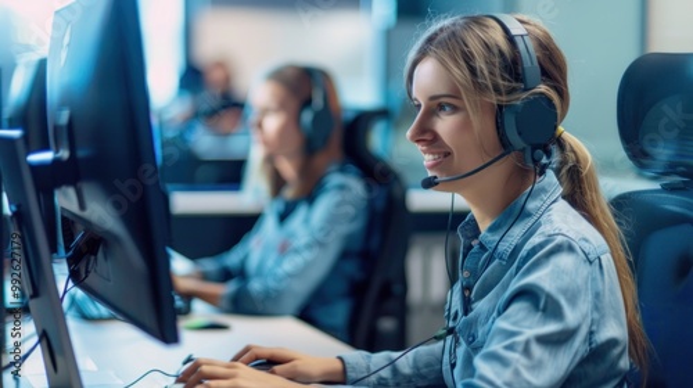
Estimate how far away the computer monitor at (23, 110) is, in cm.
258.1
